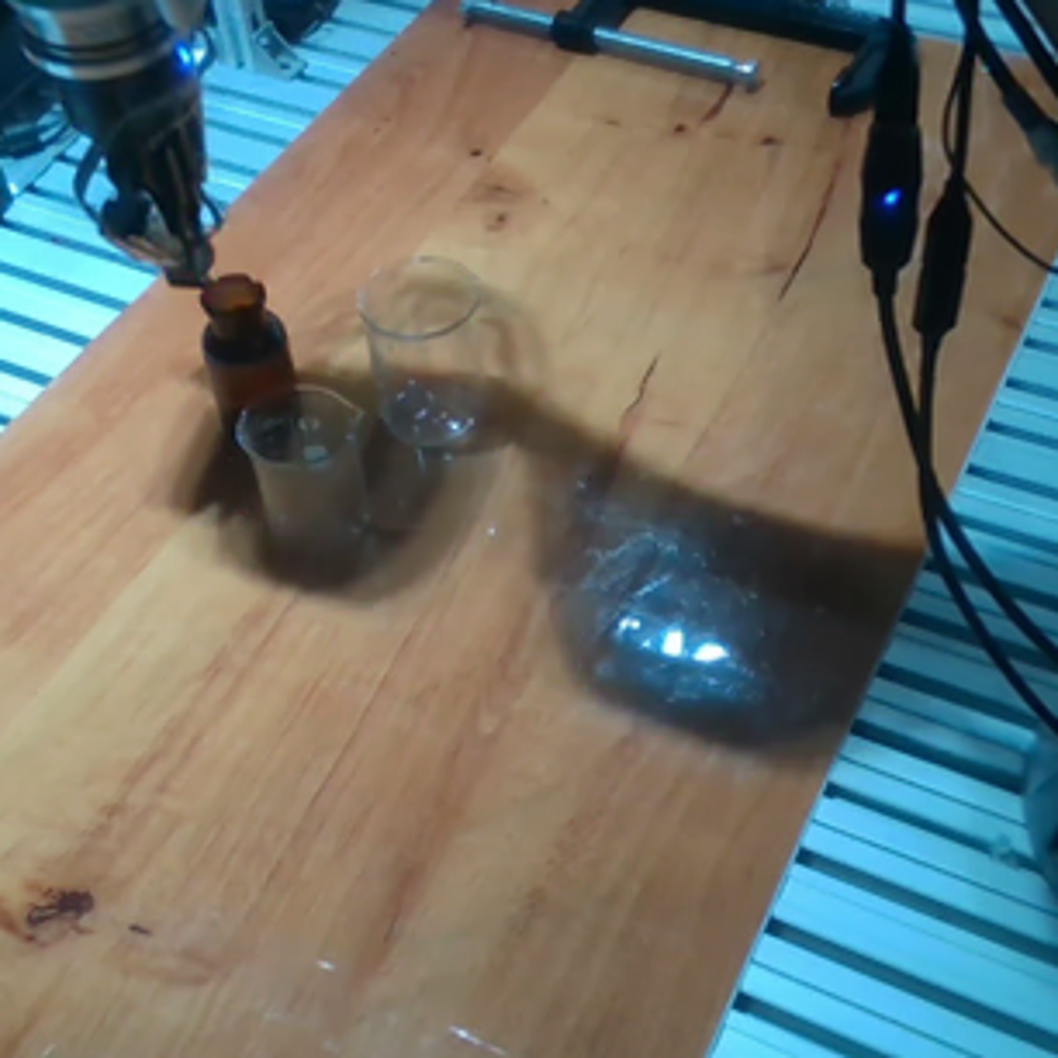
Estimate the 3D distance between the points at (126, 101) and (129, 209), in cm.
6.1
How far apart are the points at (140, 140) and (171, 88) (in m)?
0.033
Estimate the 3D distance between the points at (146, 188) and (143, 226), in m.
0.024
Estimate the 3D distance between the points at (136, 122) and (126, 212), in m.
0.050
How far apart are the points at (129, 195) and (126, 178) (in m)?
0.010
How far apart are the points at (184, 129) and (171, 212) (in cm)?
4.7
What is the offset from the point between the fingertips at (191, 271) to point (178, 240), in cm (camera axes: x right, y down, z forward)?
0.5, -0.8, -5.7
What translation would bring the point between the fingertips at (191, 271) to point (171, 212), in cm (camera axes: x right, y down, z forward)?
0.3, -2.2, -6.5
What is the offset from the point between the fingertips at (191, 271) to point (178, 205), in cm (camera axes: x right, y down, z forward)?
0.8, -2.4, -7.0
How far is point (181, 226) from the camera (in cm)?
91.3
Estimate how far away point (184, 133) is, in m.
0.888
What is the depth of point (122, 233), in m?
0.860
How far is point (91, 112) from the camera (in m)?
0.828
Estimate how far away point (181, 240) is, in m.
0.919
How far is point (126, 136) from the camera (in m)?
0.839
